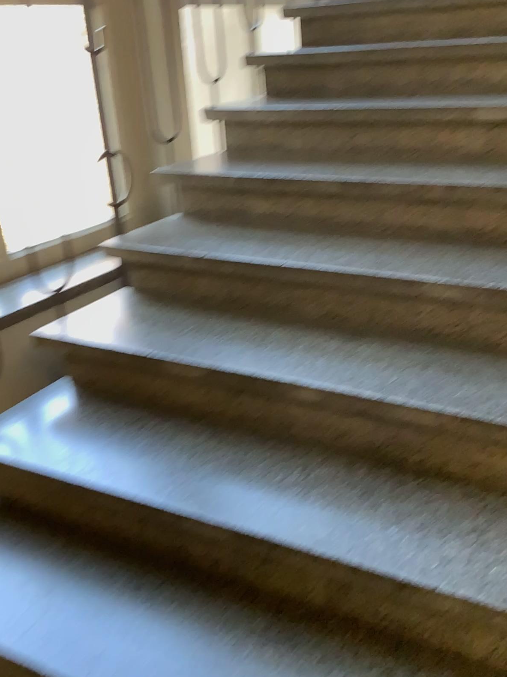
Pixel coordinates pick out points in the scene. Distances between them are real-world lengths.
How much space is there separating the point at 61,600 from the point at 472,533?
83cm

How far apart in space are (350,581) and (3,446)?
947mm

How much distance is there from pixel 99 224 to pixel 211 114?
0.63 metres

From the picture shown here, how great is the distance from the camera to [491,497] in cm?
139

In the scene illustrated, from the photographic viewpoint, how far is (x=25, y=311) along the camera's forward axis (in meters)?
2.15

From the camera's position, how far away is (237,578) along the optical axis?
4.54 feet

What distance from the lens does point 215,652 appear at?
129 centimetres

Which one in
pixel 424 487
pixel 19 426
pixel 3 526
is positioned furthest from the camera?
pixel 19 426

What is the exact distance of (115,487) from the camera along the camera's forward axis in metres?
1.49

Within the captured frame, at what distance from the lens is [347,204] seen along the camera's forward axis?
1997 millimetres

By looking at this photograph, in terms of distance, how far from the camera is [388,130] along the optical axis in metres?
2.12

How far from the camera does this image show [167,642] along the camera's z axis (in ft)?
4.30

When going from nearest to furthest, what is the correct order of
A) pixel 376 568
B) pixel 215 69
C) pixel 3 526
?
pixel 376 568 → pixel 3 526 → pixel 215 69

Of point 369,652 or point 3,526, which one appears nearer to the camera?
point 369,652

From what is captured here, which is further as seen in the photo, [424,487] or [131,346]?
[131,346]

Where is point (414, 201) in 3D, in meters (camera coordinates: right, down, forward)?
(0.45, -0.38, 1.89)

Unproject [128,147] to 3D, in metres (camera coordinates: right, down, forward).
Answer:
(-0.41, -0.63, 2.23)

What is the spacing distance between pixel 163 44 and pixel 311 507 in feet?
6.24

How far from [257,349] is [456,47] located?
1419mm

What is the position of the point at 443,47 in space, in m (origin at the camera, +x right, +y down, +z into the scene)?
(0.67, -1.02, 2.34)

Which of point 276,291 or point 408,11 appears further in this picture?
point 408,11

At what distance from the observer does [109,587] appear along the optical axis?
1.45 meters

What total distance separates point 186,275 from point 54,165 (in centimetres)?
77
